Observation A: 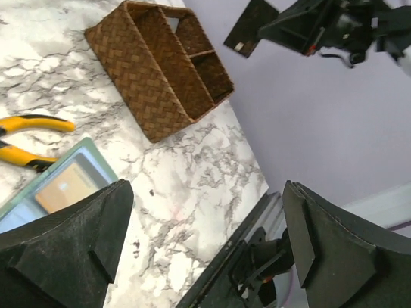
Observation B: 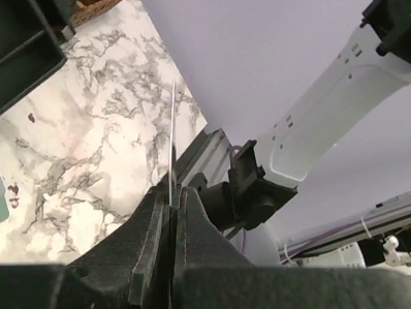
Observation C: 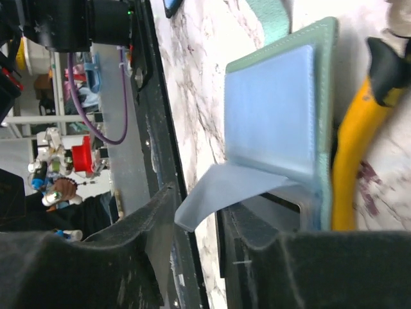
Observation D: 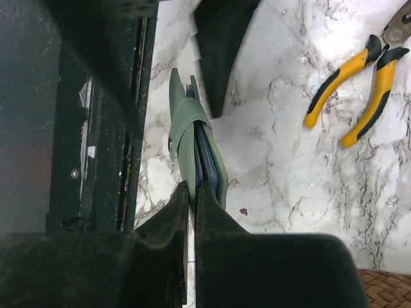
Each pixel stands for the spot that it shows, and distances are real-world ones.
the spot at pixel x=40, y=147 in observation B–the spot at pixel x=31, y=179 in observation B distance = 4 cm
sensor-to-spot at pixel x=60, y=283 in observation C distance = 4 cm
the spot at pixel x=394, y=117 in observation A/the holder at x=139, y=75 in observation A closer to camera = the holder at x=139, y=75 in observation A
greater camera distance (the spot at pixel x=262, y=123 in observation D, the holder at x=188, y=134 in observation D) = the spot at pixel x=262, y=123 in observation D
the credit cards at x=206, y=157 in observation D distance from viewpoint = 15 cm
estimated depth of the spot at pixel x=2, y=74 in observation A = 30 cm
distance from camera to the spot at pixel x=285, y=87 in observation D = 26 cm
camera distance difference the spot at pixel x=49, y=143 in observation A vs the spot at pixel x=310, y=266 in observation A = 20 cm
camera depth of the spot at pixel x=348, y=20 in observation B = 73 cm
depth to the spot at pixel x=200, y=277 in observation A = 44 cm
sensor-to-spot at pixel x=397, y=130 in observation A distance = 69 cm
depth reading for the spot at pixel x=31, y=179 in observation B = 34 cm
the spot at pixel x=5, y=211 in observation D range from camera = 41 cm
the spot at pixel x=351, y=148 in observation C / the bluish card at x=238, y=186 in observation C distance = 6 cm
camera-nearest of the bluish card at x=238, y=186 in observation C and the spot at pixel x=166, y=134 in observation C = the bluish card at x=238, y=186 in observation C
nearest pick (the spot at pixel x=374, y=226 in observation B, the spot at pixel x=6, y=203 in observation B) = the spot at pixel x=6, y=203 in observation B
